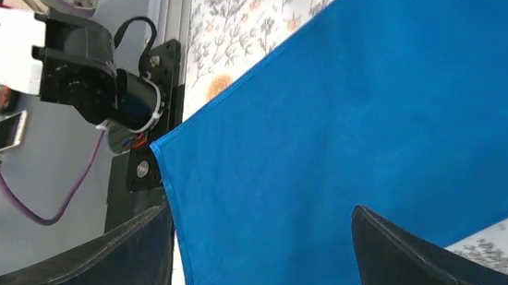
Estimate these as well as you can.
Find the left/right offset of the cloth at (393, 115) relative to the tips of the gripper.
Roughly 4.0 in right.

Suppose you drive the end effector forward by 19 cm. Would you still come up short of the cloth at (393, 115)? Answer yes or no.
No.

